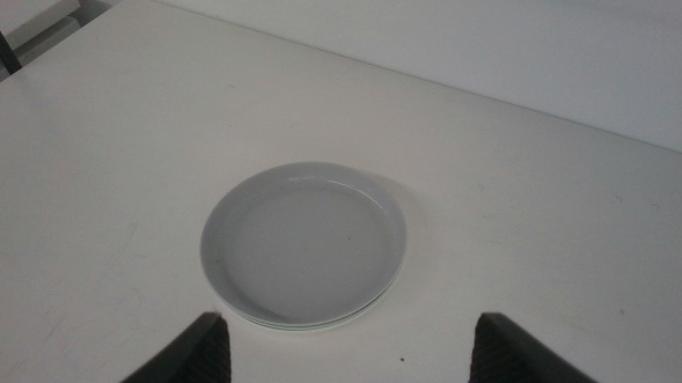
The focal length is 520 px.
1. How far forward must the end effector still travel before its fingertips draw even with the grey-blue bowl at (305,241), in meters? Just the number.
0.361
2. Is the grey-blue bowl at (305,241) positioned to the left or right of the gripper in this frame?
left
